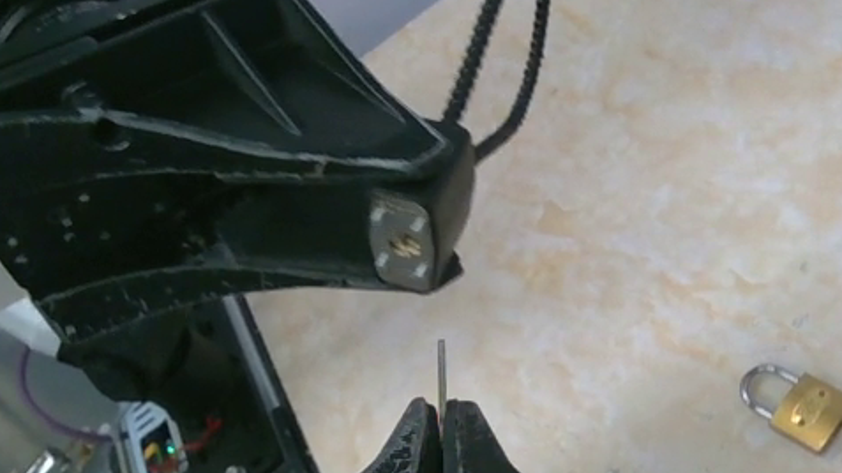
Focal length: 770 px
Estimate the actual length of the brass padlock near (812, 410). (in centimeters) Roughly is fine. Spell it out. six centimetres
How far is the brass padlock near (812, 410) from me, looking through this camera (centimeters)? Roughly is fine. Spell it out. forty-two centimetres
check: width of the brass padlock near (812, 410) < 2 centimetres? no
